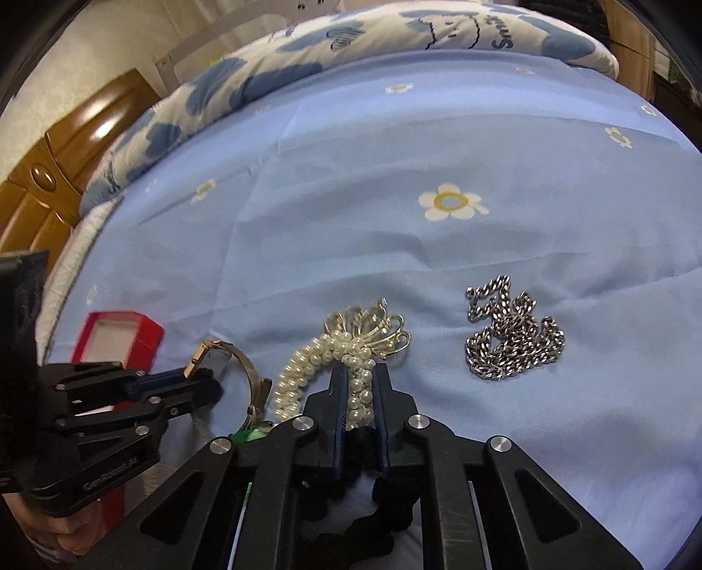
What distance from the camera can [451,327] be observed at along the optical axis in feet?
0.453

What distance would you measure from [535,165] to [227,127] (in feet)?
2.051

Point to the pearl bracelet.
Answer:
(316,364)

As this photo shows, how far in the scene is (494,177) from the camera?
0.184 metres

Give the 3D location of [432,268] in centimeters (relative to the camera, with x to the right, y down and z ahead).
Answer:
(4.6, -1.9, 15.8)

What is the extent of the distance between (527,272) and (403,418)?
0.386ft

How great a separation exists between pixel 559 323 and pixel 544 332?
12 millimetres

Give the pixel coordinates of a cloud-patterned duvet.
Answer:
(395,40)

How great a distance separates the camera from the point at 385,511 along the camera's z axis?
0.080 m

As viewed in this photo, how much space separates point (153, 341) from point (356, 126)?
1.052 feet

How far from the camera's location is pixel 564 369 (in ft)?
0.348

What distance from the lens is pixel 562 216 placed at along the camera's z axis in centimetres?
14.9

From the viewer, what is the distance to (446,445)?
0.209ft

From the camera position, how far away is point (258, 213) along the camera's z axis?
0.235 metres

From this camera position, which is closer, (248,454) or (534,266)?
(248,454)

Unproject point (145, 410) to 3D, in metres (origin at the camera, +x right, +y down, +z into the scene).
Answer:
(-0.103, 0.053, 0.093)

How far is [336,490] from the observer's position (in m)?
0.105

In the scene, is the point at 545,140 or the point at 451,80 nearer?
the point at 545,140
